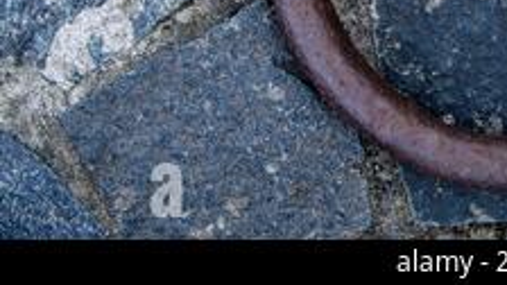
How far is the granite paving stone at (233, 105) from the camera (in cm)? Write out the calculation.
Opposite edges: (235, 15), (358, 234)
True span ≈ 12.0 cm
Apparent span = √((358 - 235)² + (234 - 15)²) = 251 px
Focal length ≈ 1940 px
Depth = focal length × true span / apparent span = 1940 × 12.0 / 251 = 92.7 cm
